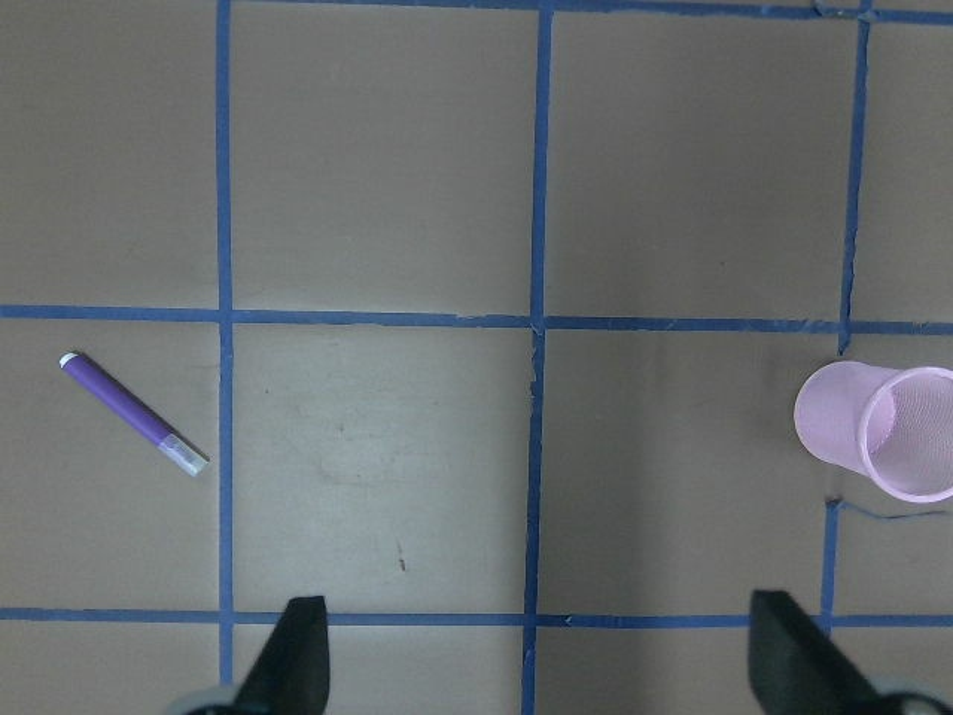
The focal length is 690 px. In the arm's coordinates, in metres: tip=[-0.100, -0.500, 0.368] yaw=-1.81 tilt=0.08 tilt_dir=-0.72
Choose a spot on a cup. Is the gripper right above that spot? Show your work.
Cup: pixel (849, 423)
Spot straight below the gripper: (483, 412)
Gap right in the picture ≈ 0.241 m
Gap up in the picture ≈ -0.003 m
Picture right, in the arm's axes = (cos(yaw), sin(yaw)) = (cos(-1.81), sin(-1.81)) = (-0.237, -0.972)
Picture up, in the arm's axes = (-sin(yaw), cos(yaw)) = (0.972, -0.237)
Move = gap right × picture right + gap up × picture up = 0.241 × (-0.237, -0.972) + (-0.003) × (0.972, -0.237) = (-0.060, -0.234) m
Target = tip + move = (-0.100, -0.500) + (-0.060, -0.234) = (-0.160, -0.734) m
Length of the move = √((-0.060)² + (-0.234)²) = 0.242 m
Lined up (within 0.02 m)? 0.242 ≥ 0.02, so no
